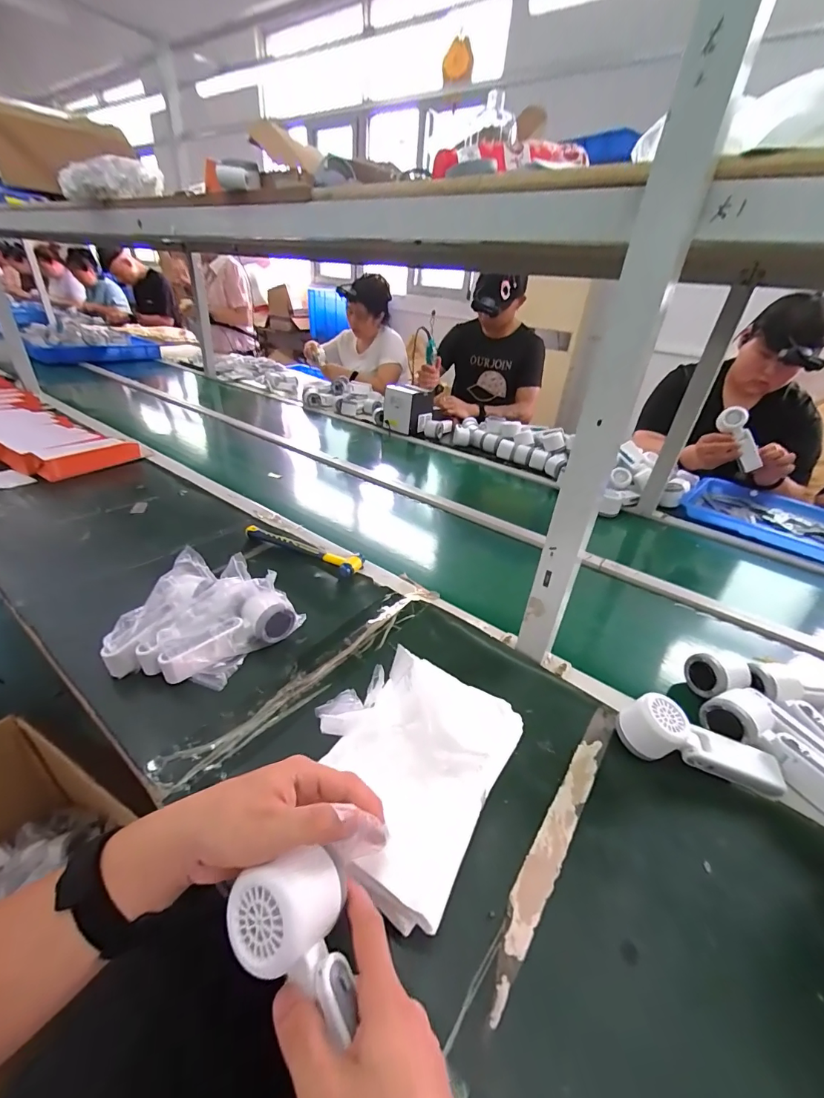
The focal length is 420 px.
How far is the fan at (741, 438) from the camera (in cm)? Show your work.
Opposite edges: (729, 407), (747, 474)
Real span: about 17.5 cm
Apparent span = sqrt((747 - 729)^2 + (474 - 407)^2) = 69 px
Depth = focal length * real span / apparent span = 420 * 17.5 / 69 = 106.5 cm
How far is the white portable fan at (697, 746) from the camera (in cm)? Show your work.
Opposite edges: (622, 709), (781, 798)
Real span: about 20.1 cm
Apparent span = sqrt((781 - 622)^2 + (798 - 709)^2) = 182 px
Depth = focal length * real span / apparent span = 420 * 20.1 / 182 = 46.4 cm
